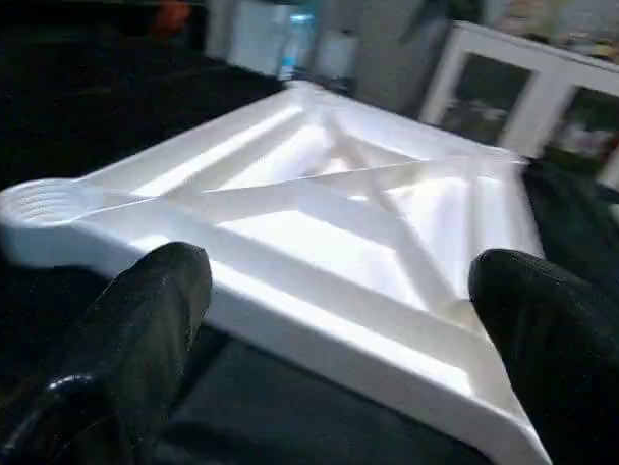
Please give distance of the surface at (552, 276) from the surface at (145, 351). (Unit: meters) 0.083 m.
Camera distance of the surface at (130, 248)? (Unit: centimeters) 24.0 cm.
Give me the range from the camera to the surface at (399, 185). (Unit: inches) 18.6 in.
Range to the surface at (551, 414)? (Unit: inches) 3.1 in.
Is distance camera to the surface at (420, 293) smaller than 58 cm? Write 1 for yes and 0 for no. 1
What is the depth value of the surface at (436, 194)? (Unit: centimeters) 47.3 cm.
